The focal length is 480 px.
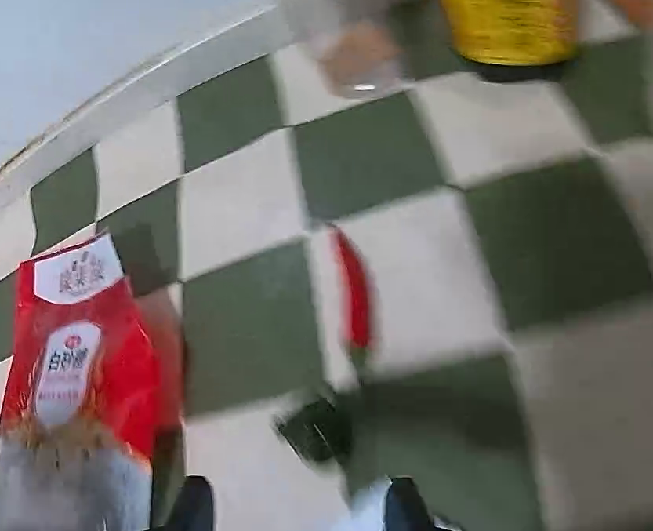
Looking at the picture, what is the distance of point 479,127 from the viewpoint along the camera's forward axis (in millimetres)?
220

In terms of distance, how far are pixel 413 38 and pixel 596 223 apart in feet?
0.509

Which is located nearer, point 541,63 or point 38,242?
point 541,63

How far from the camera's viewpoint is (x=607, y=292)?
0.541 feet

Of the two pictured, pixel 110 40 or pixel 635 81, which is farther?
pixel 110 40

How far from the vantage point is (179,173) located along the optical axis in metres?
0.279

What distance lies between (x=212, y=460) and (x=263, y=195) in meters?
0.132

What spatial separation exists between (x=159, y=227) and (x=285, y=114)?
0.096 metres

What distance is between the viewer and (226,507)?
176 millimetres

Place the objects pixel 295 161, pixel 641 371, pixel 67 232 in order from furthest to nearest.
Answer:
pixel 67 232 → pixel 295 161 → pixel 641 371

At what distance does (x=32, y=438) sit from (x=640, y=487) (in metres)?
0.299

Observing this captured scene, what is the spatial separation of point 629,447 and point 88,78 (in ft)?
1.149

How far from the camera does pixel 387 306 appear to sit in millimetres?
194

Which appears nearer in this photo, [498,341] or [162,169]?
[498,341]

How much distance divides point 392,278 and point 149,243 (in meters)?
0.142

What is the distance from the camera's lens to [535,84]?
0.730ft

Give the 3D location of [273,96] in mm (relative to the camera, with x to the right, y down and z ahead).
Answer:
(-30, -103, 280)

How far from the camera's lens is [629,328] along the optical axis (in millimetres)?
155

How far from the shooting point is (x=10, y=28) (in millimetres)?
224

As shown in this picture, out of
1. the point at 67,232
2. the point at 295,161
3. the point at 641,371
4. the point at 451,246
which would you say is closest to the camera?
the point at 641,371

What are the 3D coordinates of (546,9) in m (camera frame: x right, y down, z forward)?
(0.104, -0.128, 0.192)

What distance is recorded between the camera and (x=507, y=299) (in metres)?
0.178

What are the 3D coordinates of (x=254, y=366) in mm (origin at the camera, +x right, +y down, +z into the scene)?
(-31, 43, 202)
